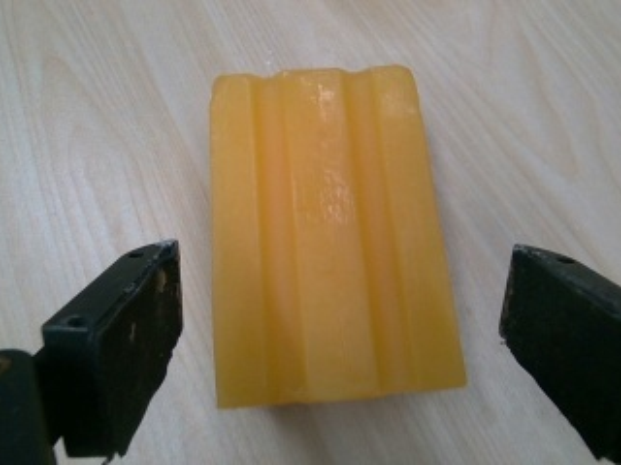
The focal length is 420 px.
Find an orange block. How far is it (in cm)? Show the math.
Position in the image: (332, 312)
Edge pixels: (319, 71), (341, 398)
Span in pixels = sqrt((341 - 319)**2 + (398 - 71)**2) = 328 px
True span ~ 10.5 cm
Depth = focal length * true span / span in pixels = 420 * 10.5 / 328 = 13.4 cm
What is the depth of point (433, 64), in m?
0.180
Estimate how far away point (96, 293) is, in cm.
7.1
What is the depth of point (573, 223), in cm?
16.3
